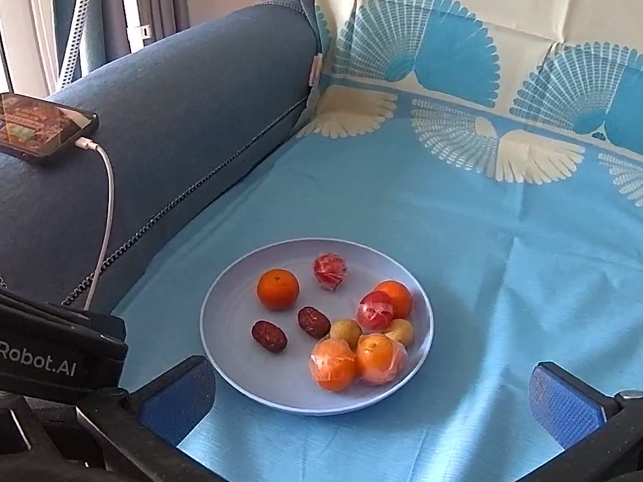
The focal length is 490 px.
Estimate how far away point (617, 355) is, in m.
0.408
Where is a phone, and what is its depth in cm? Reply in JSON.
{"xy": [21, 126], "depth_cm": 35.5}
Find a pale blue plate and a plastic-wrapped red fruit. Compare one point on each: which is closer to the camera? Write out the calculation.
Pale blue plate: pixel (278, 381), depth ~ 37.3 cm
Plastic-wrapped red fruit: pixel (328, 266), depth ~ 44.9 cm
Comparison: 37.3 < 44.9
Closer: pale blue plate
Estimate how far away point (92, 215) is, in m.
0.377
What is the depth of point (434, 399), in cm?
37.4
